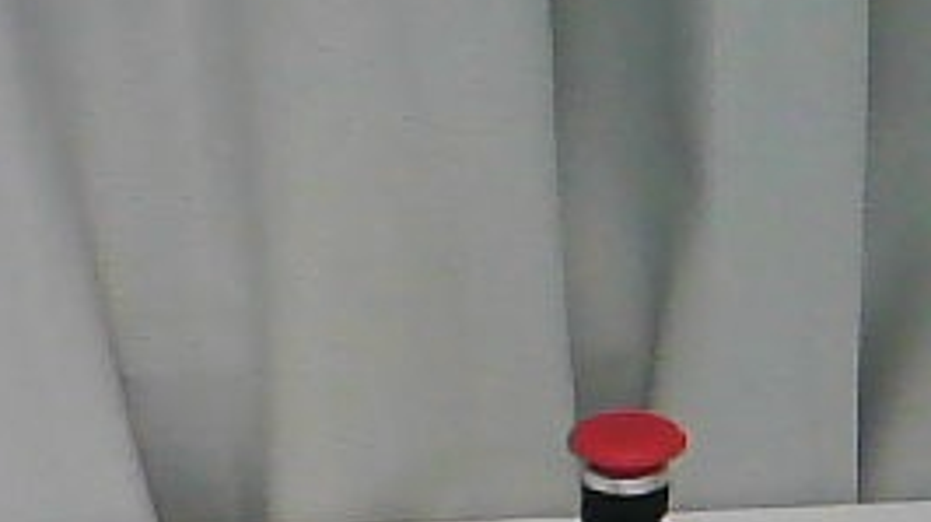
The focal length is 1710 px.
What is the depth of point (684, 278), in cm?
64.2
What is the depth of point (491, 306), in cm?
65.2
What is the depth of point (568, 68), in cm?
62.9
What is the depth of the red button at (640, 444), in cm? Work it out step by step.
Real size: about 3.8 cm
Edges: (568, 444), (687, 444)
Size in the image = 687 - 568 = 119 px
Depth = focal length * real size / size in the image = 1710 * 3.8 / 119 = 54.6 cm
